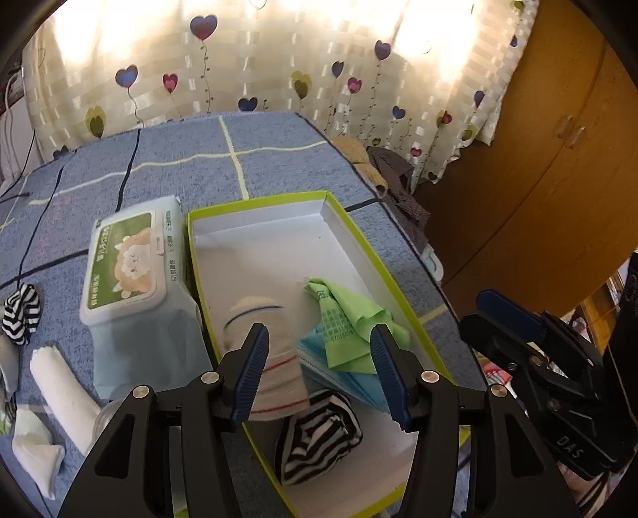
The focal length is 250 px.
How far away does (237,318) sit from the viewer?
143 mm

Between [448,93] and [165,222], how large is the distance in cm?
82.6

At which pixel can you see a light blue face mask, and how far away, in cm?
[343, 383], 15.8 cm

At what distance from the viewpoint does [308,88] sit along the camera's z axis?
475 millimetres

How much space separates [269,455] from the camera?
0.130 meters

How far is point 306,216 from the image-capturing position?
0.274 meters

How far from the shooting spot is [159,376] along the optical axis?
11.3 centimetres

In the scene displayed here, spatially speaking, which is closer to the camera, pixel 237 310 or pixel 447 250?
pixel 237 310

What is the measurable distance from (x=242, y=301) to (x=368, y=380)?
3.94 inches

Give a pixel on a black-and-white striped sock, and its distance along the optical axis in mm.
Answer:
[319,438], 125 mm

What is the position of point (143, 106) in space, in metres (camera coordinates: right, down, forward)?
(-0.344, -0.320, 0.314)

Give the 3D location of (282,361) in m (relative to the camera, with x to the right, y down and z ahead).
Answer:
(-0.020, 0.056, 0.138)

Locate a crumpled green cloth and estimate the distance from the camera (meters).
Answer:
[347,323], 0.168 meters

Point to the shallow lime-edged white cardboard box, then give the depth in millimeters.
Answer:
(358, 237), 238 millimeters

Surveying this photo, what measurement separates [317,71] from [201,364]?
599mm

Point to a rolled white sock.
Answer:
[60, 379]

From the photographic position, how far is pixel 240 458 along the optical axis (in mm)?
128

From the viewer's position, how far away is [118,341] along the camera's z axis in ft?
0.323

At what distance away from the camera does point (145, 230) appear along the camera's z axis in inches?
5.56

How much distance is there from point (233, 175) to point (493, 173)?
83.7cm

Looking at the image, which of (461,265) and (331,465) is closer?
(331,465)
